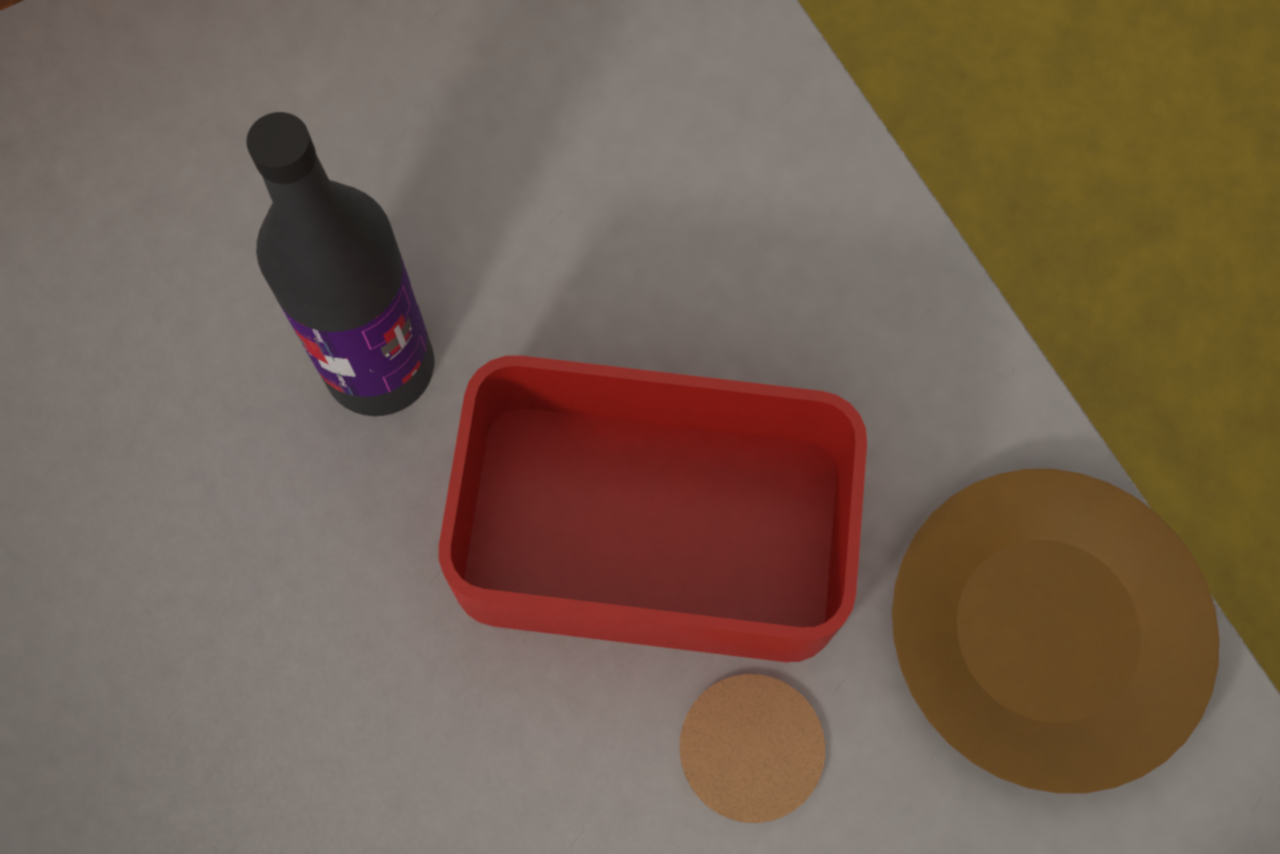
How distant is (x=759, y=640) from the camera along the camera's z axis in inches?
33.29

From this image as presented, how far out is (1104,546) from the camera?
3.039 feet

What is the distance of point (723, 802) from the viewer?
0.875 meters

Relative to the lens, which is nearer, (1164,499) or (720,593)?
(720,593)

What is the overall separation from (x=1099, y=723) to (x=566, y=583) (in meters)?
0.347

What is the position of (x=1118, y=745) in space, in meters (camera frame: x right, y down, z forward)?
(0.297, 0.198, 0.881)

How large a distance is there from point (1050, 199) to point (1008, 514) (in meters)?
0.972

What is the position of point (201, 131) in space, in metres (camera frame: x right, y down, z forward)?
(-0.315, -0.212, 1.021)

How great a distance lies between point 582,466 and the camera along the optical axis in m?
0.943

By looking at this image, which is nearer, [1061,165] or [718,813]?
[718,813]

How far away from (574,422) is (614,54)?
11.34 inches

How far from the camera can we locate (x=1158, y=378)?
1.720 m

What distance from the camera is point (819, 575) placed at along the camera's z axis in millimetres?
922

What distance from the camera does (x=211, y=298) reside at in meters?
0.980

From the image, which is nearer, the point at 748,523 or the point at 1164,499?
the point at 748,523

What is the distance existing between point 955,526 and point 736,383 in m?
0.177

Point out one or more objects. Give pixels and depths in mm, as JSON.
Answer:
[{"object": "plate", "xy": [1055, 631], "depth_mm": 911}, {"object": "coaster", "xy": [752, 748], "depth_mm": 886}]

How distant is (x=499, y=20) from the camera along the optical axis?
3.458ft
